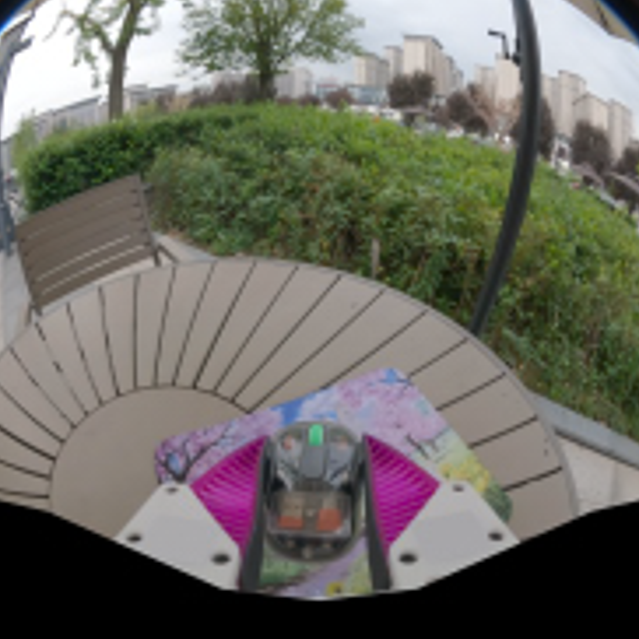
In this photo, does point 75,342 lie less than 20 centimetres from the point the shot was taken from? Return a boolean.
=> false
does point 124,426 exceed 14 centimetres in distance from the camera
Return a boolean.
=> true
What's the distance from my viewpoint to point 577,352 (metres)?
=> 1.19 metres
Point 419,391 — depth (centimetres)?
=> 31 centimetres
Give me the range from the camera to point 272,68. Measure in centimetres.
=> 446 centimetres
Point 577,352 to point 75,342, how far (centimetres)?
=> 193 centimetres
